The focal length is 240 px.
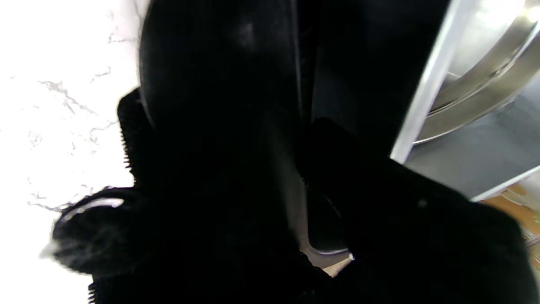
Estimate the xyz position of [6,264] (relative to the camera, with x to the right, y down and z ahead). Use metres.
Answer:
(-0.261, 0.112, 0.231)

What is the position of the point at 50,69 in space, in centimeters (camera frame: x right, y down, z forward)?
(-12.7, -4.8, 13.9)

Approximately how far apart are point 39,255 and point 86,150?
153mm

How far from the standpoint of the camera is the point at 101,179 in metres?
0.21

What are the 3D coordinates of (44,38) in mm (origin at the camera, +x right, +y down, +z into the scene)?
(-121, -61, 129)

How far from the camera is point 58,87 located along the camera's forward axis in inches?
5.80

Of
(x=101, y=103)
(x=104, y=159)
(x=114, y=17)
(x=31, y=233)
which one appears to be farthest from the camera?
(x=31, y=233)

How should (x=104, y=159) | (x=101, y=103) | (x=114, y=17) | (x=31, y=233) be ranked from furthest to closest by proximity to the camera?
(x=31, y=233) → (x=104, y=159) → (x=101, y=103) → (x=114, y=17)

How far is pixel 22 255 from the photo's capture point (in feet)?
0.76

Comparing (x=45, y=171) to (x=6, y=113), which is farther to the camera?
(x=45, y=171)

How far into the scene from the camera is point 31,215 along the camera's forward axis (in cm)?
20.3

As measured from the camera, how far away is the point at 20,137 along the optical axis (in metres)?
0.16

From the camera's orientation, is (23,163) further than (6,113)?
Yes

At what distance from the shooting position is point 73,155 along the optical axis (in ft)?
0.59

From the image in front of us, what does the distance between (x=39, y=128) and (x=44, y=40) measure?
0.202ft

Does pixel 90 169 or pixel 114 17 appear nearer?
pixel 114 17

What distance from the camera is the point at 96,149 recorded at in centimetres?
18.5

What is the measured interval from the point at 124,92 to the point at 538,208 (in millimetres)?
1414

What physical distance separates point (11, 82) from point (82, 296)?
326mm

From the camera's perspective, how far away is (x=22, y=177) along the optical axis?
17.7 centimetres

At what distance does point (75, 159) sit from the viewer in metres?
0.18

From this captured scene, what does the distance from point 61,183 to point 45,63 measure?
0.340 ft

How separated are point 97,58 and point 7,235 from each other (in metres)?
0.19
